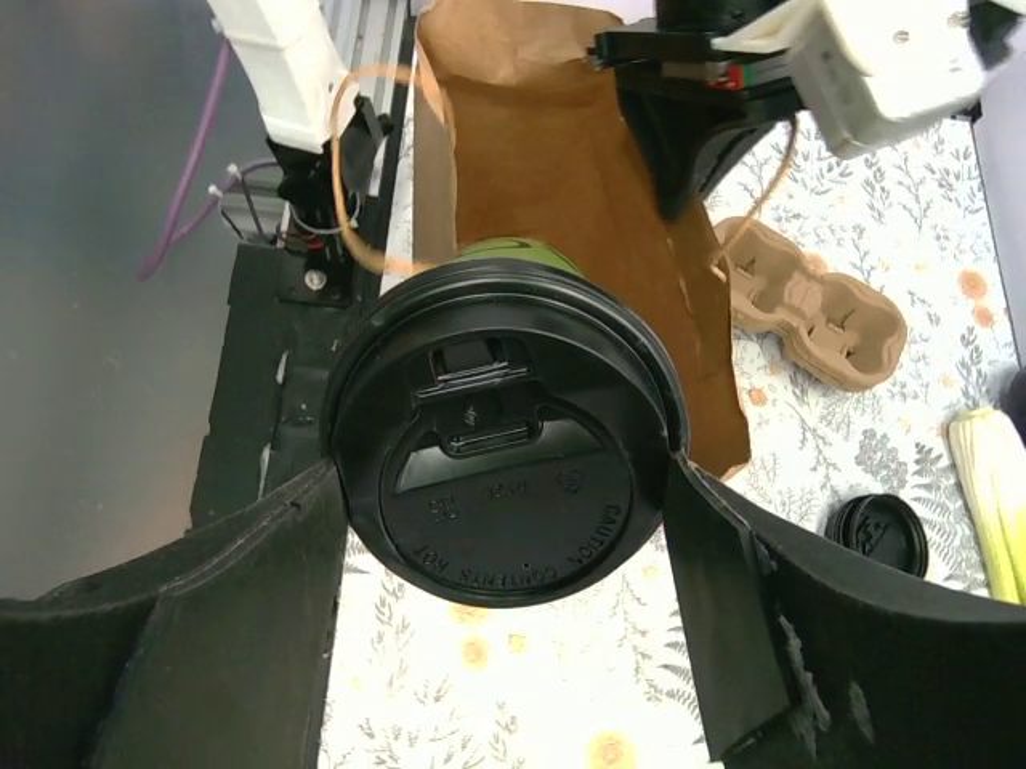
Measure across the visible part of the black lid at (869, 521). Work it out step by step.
Real size: about 8.9 cm
Opposite edges: (838, 508), (927, 546)
Size in the image = sqrt((927 - 838)^2 + (546 - 508)^2) = 97 px
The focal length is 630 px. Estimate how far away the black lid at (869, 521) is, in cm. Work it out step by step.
Distance = focal length * real size / size in the image = 630 * 8.9 / 97 = 57.8 cm
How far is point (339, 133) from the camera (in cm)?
48.4
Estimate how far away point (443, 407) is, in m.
0.133
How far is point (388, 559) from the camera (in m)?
0.151
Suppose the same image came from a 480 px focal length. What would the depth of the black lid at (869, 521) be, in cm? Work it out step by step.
Distance = focal length * real size / size in the image = 480 * 8.9 / 97 = 44.0 cm
